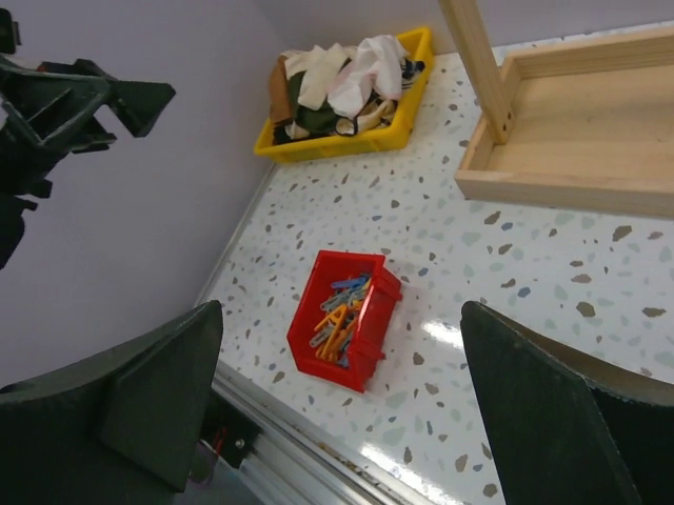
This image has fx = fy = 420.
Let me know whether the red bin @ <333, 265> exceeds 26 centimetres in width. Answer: No.
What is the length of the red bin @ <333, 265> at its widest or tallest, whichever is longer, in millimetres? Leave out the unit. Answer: 184
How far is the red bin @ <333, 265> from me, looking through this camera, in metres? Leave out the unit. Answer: 0.629
